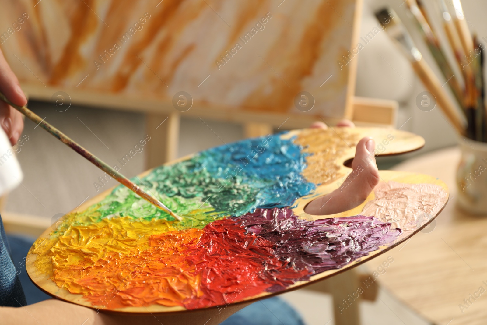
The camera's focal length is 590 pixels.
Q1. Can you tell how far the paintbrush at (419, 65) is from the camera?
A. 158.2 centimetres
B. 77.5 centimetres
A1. B. 77.5 centimetres

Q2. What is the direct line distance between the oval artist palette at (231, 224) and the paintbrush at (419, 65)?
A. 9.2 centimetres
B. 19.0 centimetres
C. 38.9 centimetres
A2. C. 38.9 centimetres

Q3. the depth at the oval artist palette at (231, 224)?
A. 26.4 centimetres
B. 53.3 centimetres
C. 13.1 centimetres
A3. B. 53.3 centimetres

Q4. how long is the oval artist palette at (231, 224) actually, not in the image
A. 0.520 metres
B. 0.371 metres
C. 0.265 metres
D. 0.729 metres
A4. B. 0.371 metres

